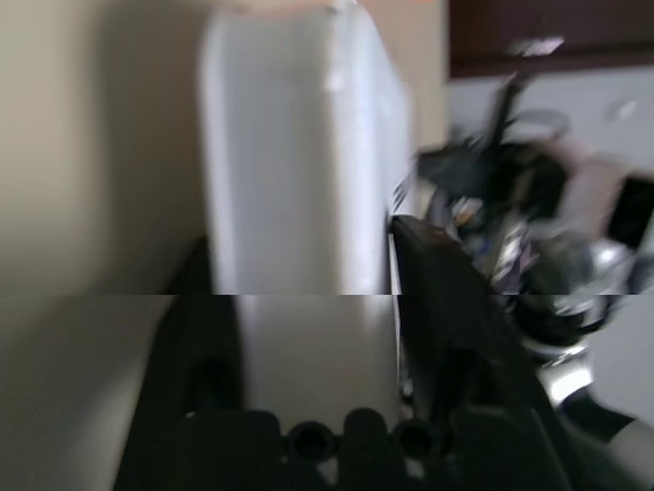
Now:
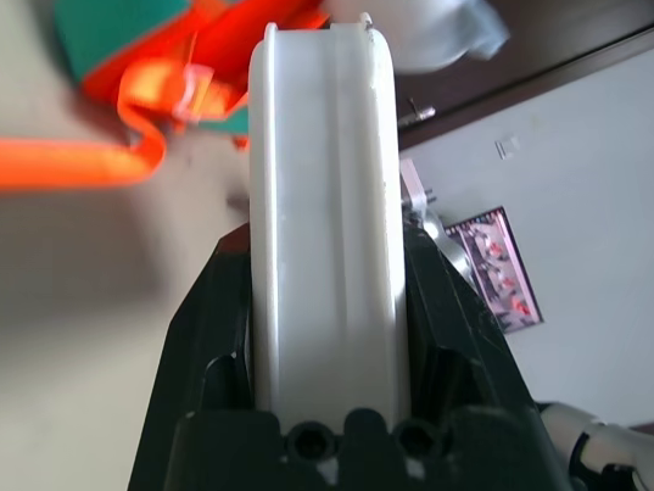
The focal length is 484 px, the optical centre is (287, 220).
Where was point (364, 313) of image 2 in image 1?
moved
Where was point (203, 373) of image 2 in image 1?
on the gripper
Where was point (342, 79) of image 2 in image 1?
moved
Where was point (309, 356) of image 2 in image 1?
moved
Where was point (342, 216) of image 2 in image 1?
moved
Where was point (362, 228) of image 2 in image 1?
moved
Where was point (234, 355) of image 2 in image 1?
on the gripper
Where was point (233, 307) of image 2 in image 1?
on the gripper
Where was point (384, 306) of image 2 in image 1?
moved
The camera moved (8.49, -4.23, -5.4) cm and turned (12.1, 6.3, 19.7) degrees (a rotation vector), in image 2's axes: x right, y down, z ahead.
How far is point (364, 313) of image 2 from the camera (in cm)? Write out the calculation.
In image 1: it moved, so can't triangulate
Depth by eye: about 8.9 cm
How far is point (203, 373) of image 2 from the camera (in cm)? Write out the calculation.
In image 1: it moves with the camera, so can't triangulate
Depth by eye: about 7.6 cm
